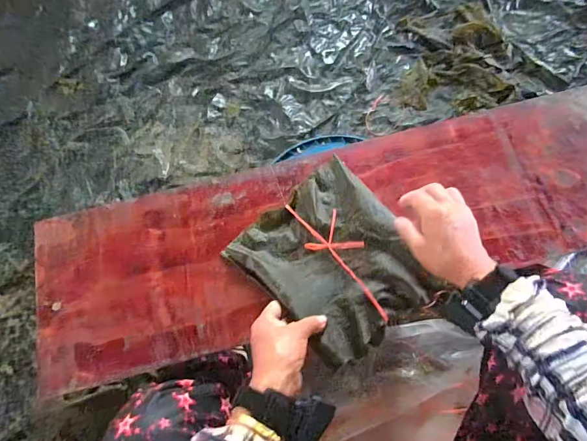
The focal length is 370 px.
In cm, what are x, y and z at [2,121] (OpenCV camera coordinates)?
(-84.5, -29.1, 116.9)

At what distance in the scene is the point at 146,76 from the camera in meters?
1.158

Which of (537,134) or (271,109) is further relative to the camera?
(271,109)

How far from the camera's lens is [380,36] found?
112.7 centimetres

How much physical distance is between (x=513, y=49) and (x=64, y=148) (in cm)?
134.3

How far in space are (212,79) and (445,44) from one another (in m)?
0.706

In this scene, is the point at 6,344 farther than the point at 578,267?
Yes

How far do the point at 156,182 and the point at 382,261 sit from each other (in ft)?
2.415

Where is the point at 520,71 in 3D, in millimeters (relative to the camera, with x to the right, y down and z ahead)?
(677, -443, 1042)

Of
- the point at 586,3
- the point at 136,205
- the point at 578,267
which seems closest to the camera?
the point at 136,205

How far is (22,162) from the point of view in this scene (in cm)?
112.8

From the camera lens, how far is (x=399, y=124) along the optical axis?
3.366 feet

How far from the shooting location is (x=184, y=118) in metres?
1.096

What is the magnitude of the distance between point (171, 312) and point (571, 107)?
27.27 inches

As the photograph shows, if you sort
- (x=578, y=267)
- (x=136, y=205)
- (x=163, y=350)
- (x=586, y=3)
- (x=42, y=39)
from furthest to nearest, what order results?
1. (x=42, y=39)
2. (x=586, y=3)
3. (x=578, y=267)
4. (x=136, y=205)
5. (x=163, y=350)

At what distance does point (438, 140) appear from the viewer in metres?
0.564

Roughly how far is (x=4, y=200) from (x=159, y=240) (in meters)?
0.811

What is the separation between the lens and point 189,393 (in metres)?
0.468

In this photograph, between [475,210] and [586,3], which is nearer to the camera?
[475,210]

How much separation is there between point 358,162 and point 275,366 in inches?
12.41

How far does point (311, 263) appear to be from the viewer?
512mm

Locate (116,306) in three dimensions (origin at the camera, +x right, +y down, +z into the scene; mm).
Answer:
(-243, 120, 541)

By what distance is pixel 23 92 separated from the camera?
1199mm
